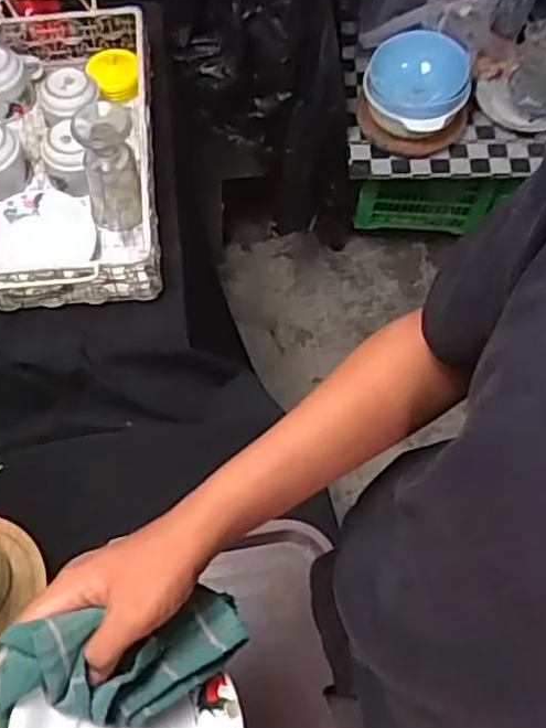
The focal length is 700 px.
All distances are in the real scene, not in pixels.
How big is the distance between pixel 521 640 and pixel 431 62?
1.13m

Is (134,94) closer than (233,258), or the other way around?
(134,94)

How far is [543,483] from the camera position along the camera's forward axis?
0.28 metres

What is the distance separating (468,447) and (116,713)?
0.27 m

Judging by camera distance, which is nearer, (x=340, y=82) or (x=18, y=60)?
(x=18, y=60)

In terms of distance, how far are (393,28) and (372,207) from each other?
330 millimetres

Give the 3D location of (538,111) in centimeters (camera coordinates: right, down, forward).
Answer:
(43.5, -41.5, 121.9)

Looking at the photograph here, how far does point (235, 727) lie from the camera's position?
449 millimetres

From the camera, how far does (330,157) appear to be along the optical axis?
4.362 ft

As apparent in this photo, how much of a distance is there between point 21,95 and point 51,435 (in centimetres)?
44.4

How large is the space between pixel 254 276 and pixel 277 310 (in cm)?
10.1

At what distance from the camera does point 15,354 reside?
787 millimetres

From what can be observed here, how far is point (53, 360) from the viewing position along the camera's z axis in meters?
0.80

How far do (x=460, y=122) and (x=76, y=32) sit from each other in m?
0.67

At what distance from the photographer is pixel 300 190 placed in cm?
135.9

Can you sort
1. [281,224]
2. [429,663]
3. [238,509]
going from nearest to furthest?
[429,663] < [238,509] < [281,224]

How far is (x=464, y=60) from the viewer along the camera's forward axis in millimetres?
1236

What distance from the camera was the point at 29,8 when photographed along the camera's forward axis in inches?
34.84

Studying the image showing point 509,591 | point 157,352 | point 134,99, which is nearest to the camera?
point 509,591

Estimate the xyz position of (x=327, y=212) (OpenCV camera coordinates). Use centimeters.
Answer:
(10.5, -30.5, 144.2)

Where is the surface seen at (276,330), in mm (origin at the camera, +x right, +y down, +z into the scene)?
(4, -74, 1572)

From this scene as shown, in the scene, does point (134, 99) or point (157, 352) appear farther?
point (134, 99)

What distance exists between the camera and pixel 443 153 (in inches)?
49.73
